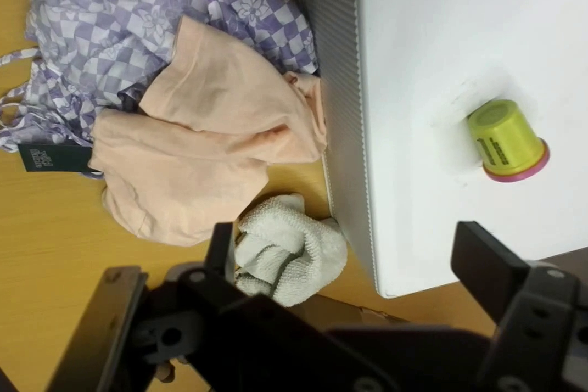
**Question:** When you look at this photo, can you tell me which of the two, the yellow container or the basket, is positioned farther away from the camera that took it? Use a full sentence.
**Answer:** Comparing how far the yellow container and the basket are from the camera, the farther is the basket.

**Question:** Let me know the depth of the shirt. A rough figure will do. Use a full sentence.
**Answer:** Seen from the camera, the shirt lies at a depth of 418 mm.

**Question:** Okay, and how long is the yellow container? A rough figure will do. Use a full sentence.
**Answer:** The overall length of the yellow container works out to 68 mm.

